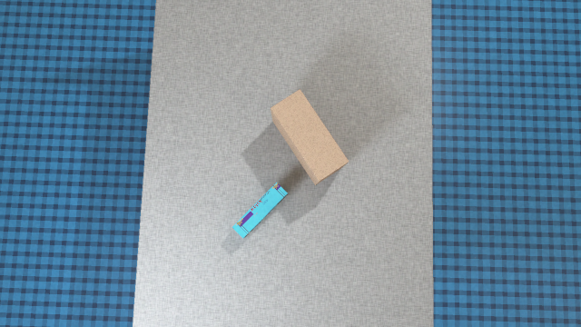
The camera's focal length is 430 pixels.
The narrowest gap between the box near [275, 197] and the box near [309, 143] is 0.08 metres.
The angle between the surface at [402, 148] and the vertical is 90 deg.
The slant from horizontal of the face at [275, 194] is 1 deg.
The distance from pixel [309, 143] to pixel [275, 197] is 0.17 metres.
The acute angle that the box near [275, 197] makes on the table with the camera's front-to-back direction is 44 deg.
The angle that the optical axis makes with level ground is 83 deg.
